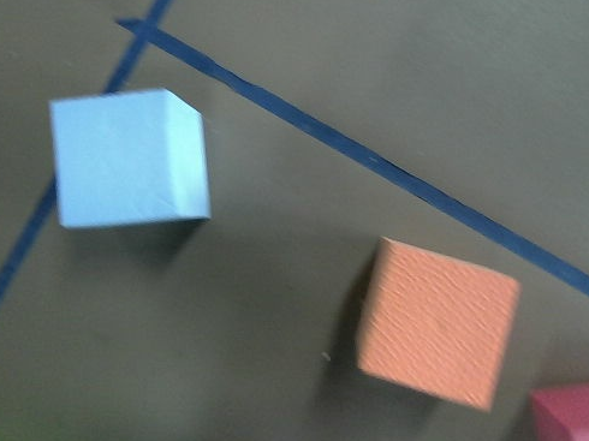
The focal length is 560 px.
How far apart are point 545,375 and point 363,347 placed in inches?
4.63

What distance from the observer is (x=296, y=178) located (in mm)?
322

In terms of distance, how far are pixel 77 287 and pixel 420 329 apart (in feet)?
0.670

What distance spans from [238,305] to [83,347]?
97mm

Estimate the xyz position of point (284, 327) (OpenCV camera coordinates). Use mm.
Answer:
(-6, 62, 325)

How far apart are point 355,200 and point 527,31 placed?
13.6 centimetres

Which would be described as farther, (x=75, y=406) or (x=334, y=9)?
(x=75, y=406)

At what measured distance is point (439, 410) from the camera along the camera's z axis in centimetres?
31.5

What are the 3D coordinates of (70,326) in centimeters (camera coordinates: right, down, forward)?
(-13.3, 6.3, 33.9)

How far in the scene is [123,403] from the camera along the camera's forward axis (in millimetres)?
336

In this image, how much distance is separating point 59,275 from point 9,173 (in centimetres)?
7.0

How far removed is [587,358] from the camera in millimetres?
304

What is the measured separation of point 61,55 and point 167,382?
0.675ft

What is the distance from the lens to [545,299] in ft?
1.008

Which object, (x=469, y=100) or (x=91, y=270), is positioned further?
(x=91, y=270)

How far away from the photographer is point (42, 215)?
0.339 m

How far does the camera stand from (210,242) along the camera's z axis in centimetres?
32.9

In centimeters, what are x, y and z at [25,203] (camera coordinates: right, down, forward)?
(-16.2, -1.0, 34.0)

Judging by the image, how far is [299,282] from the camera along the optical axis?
32.3 cm

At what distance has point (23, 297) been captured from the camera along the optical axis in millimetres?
342
